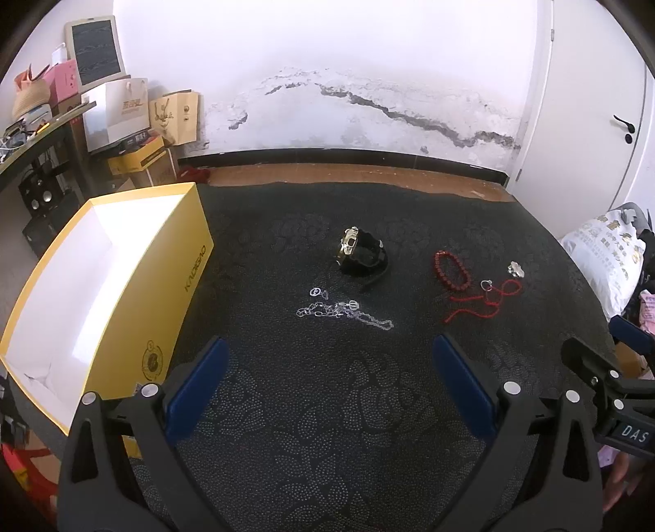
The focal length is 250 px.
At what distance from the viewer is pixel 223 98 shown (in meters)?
1.202

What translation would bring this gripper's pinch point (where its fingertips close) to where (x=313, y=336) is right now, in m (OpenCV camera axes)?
(-0.015, 0.041, 0.129)

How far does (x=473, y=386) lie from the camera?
69 millimetres

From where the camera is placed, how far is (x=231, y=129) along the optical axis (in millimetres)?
1363

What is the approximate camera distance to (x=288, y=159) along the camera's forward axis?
1.543 m

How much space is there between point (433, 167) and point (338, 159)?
0.679m

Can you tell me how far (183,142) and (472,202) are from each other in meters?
1.564

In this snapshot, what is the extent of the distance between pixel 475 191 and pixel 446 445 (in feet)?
5.615

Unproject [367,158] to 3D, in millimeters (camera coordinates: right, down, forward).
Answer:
(255, -709, 1544)

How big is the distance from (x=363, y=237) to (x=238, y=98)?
1.458 meters

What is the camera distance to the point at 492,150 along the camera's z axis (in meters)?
1.430

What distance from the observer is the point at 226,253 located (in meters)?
0.342

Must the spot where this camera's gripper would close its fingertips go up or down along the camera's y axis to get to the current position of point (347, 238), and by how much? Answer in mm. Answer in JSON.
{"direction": "up", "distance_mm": 67}

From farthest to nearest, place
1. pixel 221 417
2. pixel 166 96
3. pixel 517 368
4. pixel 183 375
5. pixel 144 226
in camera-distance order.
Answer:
pixel 166 96 > pixel 144 226 > pixel 517 368 > pixel 221 417 > pixel 183 375

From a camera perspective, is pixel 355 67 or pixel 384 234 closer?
pixel 384 234

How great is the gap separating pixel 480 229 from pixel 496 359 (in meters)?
0.265

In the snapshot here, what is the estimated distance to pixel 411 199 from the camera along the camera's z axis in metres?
0.459

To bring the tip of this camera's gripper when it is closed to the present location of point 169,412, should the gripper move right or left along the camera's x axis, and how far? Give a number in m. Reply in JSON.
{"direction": "left", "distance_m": 0.050}

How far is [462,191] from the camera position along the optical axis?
1.438 meters

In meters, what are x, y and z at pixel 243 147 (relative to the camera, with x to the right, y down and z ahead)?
(-0.564, -0.780, 1.465)

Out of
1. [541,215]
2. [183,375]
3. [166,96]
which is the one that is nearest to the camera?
[183,375]

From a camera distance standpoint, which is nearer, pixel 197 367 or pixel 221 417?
pixel 197 367

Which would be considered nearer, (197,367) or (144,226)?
(197,367)

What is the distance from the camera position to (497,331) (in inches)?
10.31

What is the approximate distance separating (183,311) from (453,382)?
281mm

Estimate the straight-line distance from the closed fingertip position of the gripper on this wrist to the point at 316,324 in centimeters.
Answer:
14.3

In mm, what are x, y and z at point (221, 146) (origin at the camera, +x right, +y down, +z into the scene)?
(-721, -800, 1441)
